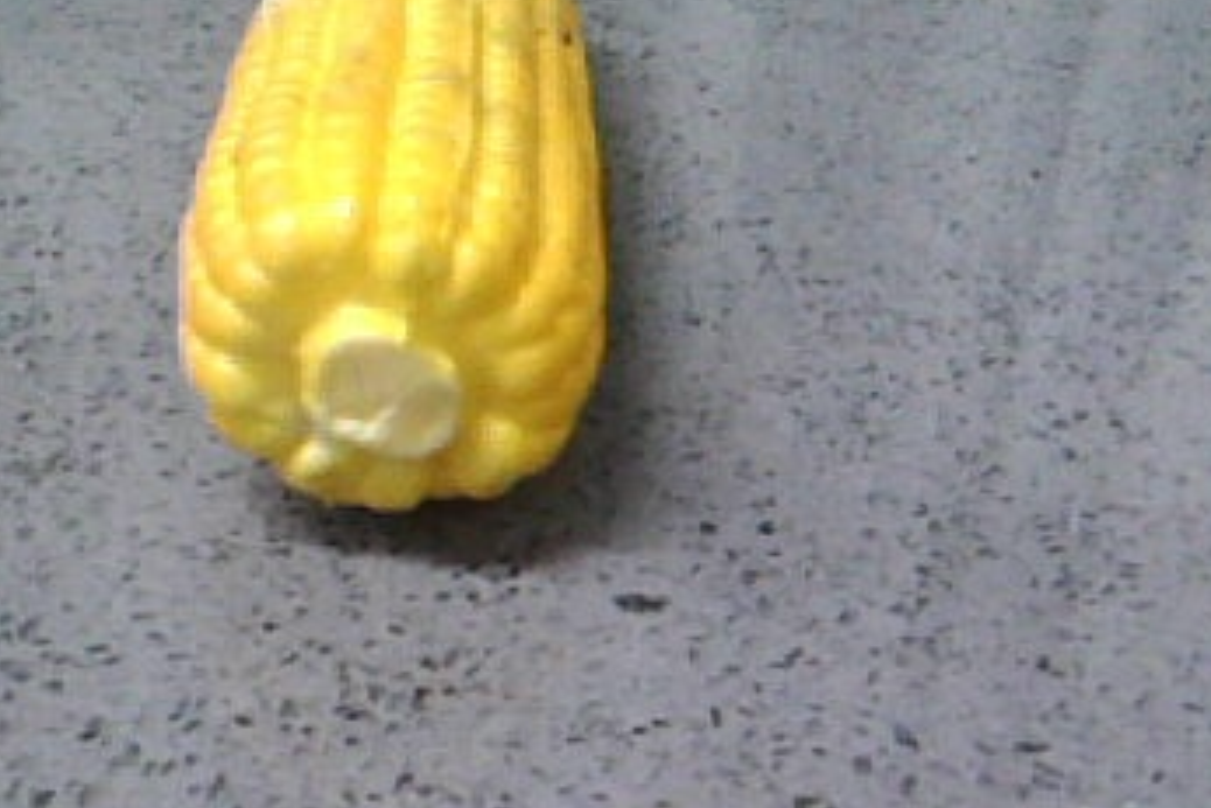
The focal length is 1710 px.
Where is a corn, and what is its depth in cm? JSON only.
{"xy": [390, 260], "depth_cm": 18.1}
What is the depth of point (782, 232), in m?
0.283
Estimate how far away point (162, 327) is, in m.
0.242
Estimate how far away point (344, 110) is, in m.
0.195
